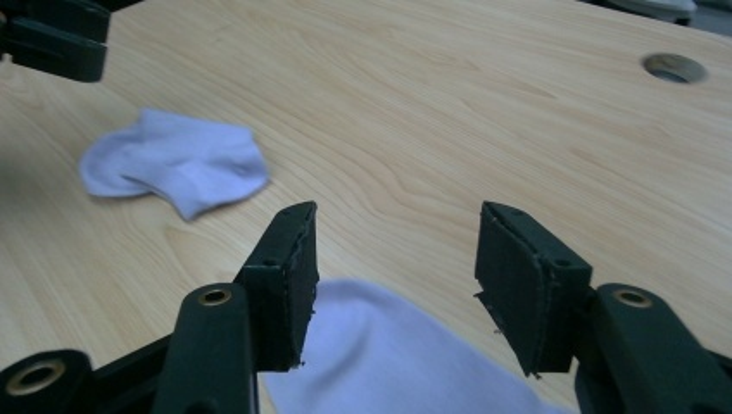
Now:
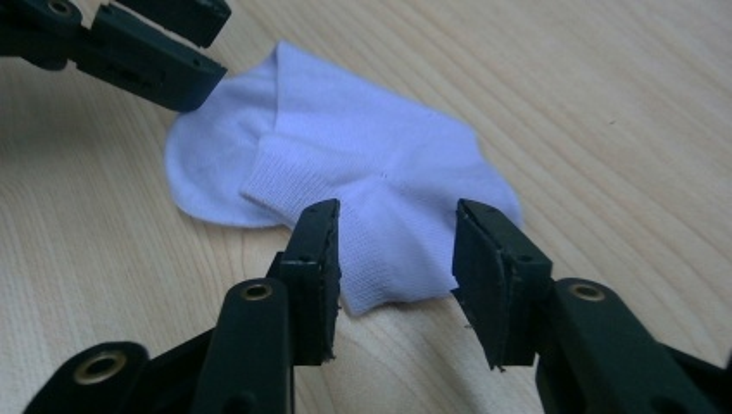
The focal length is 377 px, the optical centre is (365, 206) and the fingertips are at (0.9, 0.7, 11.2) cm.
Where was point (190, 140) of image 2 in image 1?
[93, 161]
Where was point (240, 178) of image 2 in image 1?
[119, 168]
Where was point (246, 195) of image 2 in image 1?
[125, 177]
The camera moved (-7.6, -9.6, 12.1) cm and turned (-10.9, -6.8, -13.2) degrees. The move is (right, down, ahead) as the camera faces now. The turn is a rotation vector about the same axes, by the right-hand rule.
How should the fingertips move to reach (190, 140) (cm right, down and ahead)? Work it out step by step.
Same point in image 1: (93, 161)
Lens distortion: small
With the camera's turn undone = (93, 161) rotated by (10.9, 6.8, 13.2) degrees = (168, 36)
Parallax in y = 36 - 140 = -104 px
Pixels from centre = 36 - 206 = -170 px
Depth = (focal length × move down - pixels from centre × move ahead) / parallax = (377 × (-9.6) - (-170) × 12.1) / (-104) = (-3619.2 - (-2057)) / (-104) = -1562.2 / (-104) = 15.0 cm
Right of the camera = (x - centre x) × depth / focal length = (190 - 365) × 15.0 / 377 = -7.0 cm
Down from the camera = (y - centre y) × depth / focal length = (140 - 206) × 15.0 / 377 = -2.6 cm
Offset = (right, down, depth) - fingertips = (-7.0, -2.6, 15.0) - (0.9, 0.7, 11.2) = (-7.9, -3.3, 3.8) cm
Would the fingertips close on that exact spot? no
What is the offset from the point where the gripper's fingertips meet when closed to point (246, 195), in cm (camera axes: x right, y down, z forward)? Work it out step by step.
Same point in image 1: (125, 177)
Lens distortion: small
With the camera's turn undone = (125, 177) rotated by (10.9, 6.8, 13.2) degrees = (195, 59)
Parallax in y = 59 - 195 = -136 px
Pixels from centre = 59 - 206 = -147 px
Depth = (focal length × move down - pixels from centre × move ahead) / parallax = (377 × (-9.6) - (-147) × 12.1) / (-136) = (-3619.2 - (-1778.7)) / (-136) = -1840.5 / (-136) = 13.5 cm
Right of the camera = (x - centre x) × depth / focal length = (246 - 365) × 13.5 / 377 = -4.3 cm
Down from the camera = (y - centre y) × depth / focal length = (195 - 206) × 13.5 / 377 = -0.4 cm
Offset = (right, down, depth) - fingertips = (-4.3, -0.4, 13.5) - (0.9, 0.7, 11.2) = (-5.2, -1.1, 2.3) cm
Would the fingertips close on that exact spot? no
